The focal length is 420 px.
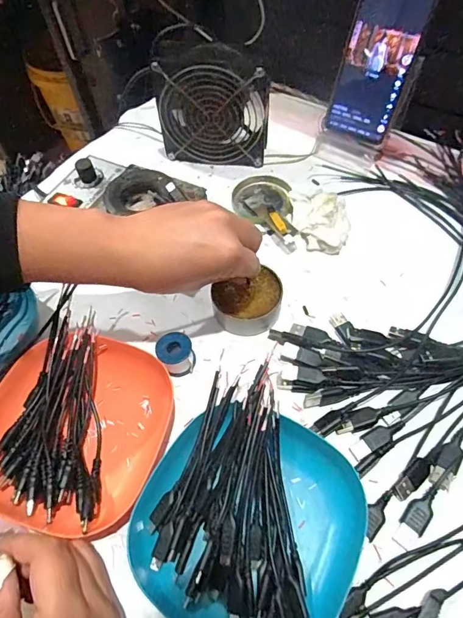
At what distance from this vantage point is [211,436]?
30.6cm

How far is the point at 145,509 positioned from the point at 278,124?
0.453 metres

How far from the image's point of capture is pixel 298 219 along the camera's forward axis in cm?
43.5

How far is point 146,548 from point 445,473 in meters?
0.216

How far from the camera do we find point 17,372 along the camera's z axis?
0.340m

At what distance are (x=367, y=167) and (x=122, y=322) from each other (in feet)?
1.062

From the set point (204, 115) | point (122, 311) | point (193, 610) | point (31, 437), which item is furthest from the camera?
point (204, 115)

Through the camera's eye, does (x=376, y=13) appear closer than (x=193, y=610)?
No

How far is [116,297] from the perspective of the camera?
410 millimetres

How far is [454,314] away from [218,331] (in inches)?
8.31

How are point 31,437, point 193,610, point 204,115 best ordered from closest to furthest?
point 193,610
point 31,437
point 204,115

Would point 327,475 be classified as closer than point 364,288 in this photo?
Yes

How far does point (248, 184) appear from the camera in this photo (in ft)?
1.580

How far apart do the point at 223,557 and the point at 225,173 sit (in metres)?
0.395

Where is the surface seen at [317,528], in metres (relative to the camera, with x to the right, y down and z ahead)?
(0.059, 0.150, 0.289)

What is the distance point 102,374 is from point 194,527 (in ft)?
0.474

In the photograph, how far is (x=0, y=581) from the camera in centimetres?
23.3

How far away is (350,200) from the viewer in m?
0.462

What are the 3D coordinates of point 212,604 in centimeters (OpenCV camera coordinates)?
(-1.2, 18.9, 27.1)

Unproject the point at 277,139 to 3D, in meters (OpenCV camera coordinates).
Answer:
(0.056, -0.207, 0.518)

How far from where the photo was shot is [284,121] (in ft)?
1.746

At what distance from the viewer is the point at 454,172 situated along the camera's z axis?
0.479m

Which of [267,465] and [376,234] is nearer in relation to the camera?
[267,465]
